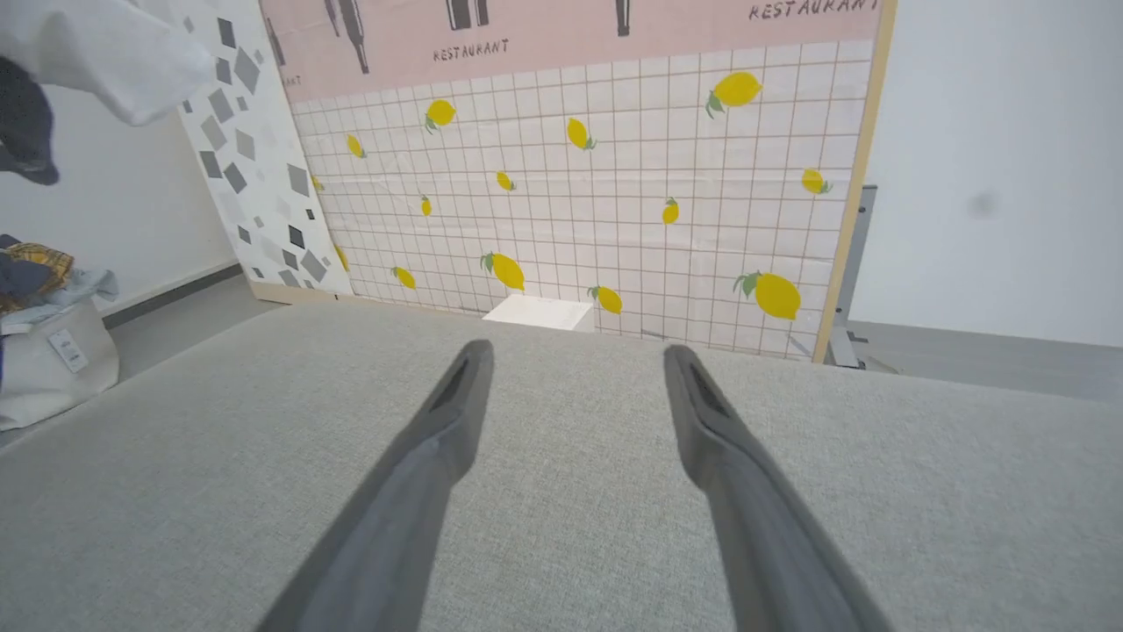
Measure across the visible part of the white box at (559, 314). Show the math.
Real size: about 23.3 cm
Endpoints: (497, 307), (593, 318)
Size in the image = sqrt((593 - 497)^2 + (318 - 307)^2) = 97 px
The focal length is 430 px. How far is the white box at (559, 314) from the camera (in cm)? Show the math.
Depth = focal length * real size / size in the image = 430 * 23.3 / 97 = 103.3 cm
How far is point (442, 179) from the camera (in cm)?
102.6
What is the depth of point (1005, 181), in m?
0.737
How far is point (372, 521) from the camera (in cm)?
6.1
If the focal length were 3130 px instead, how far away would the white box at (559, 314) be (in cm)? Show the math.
Depth = focal length * real size / size in the image = 3130 * 23.3 / 97 = 751.8 cm
